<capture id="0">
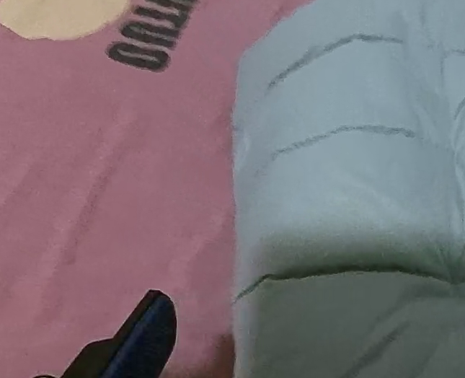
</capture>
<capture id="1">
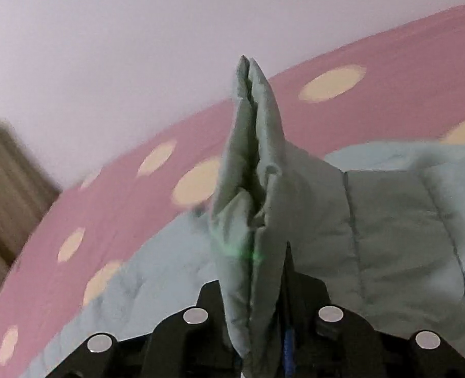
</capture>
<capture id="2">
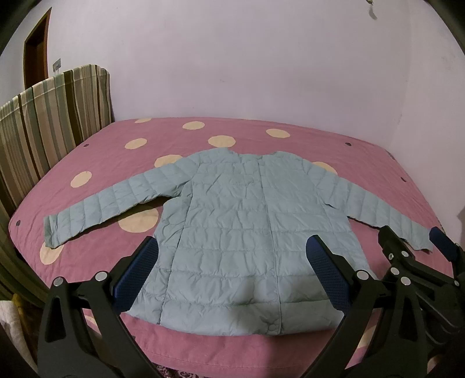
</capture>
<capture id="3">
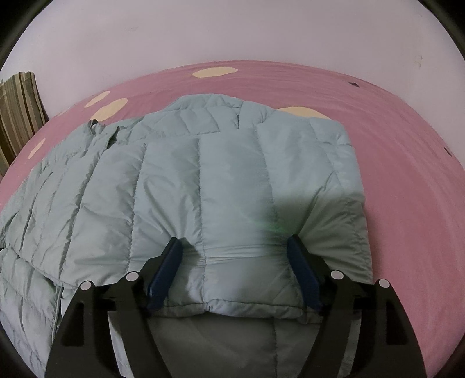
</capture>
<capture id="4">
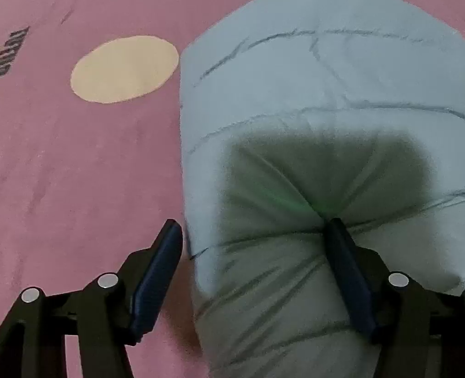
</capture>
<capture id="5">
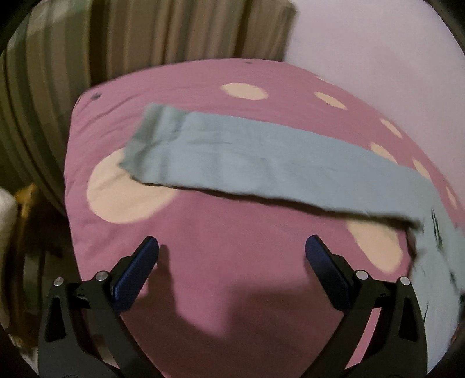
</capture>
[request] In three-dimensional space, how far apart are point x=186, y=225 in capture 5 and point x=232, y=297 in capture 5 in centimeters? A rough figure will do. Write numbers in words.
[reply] Seven centimetres.
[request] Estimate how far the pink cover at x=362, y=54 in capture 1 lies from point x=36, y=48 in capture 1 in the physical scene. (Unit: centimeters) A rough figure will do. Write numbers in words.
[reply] Eighty-two centimetres.
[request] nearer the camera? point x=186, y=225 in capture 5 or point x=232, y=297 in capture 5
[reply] Point x=232, y=297 in capture 5.
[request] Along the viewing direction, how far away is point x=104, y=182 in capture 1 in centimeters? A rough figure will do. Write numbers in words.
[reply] Ninety centimetres.
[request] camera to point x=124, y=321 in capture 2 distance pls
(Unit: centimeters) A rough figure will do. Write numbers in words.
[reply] Nineteen centimetres.
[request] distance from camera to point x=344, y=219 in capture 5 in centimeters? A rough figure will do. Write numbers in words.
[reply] Sixteen centimetres.
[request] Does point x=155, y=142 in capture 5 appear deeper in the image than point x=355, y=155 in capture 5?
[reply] No.
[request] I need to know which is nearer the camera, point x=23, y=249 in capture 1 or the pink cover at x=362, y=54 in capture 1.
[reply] The pink cover at x=362, y=54 in capture 1.
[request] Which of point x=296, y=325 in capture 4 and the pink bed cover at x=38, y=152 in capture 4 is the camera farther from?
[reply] The pink bed cover at x=38, y=152 in capture 4.
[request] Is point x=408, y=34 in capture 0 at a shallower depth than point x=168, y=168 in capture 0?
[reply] Yes.
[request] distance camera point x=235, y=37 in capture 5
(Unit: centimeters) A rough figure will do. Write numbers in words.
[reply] Fifty-seven centimetres.
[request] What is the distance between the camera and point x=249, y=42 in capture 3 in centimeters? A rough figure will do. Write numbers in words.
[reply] Forty centimetres.
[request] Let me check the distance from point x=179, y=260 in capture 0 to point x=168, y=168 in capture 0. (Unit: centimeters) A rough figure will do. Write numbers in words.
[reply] Five centimetres.
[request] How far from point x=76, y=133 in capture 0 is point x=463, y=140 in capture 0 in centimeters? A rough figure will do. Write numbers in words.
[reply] Twenty centimetres.
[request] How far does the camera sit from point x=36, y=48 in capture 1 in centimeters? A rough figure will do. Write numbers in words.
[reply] Sixty-eight centimetres.
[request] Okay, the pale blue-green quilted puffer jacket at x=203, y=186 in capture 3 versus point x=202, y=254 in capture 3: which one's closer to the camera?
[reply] Point x=202, y=254 in capture 3.
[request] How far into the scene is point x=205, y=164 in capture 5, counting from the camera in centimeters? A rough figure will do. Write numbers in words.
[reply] Seventeen centimetres.
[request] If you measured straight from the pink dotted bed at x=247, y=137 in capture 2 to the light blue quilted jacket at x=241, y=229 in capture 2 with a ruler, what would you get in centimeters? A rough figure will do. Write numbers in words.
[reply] Forty-eight centimetres.
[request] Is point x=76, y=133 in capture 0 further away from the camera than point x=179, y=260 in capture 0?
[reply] Yes.
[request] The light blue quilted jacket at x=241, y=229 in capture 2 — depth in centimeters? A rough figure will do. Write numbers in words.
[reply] Thirty-four centimetres.
